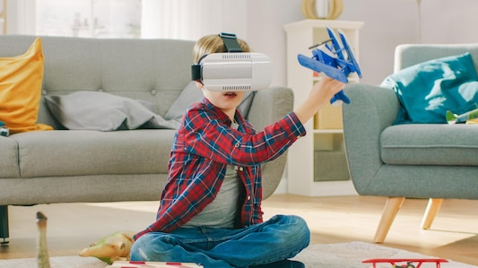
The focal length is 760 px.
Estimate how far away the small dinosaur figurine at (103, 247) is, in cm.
203.1
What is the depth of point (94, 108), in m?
2.707
